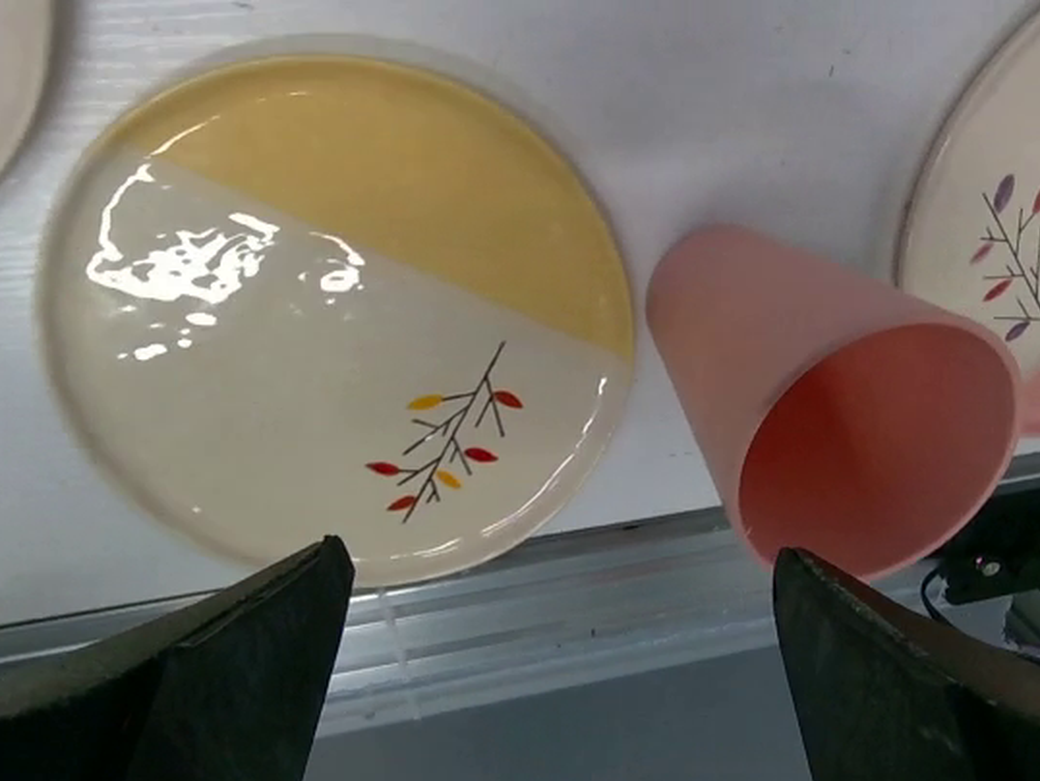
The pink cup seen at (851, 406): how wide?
11.4 cm

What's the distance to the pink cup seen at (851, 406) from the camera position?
26.5 cm

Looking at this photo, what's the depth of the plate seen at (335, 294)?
27.1 cm

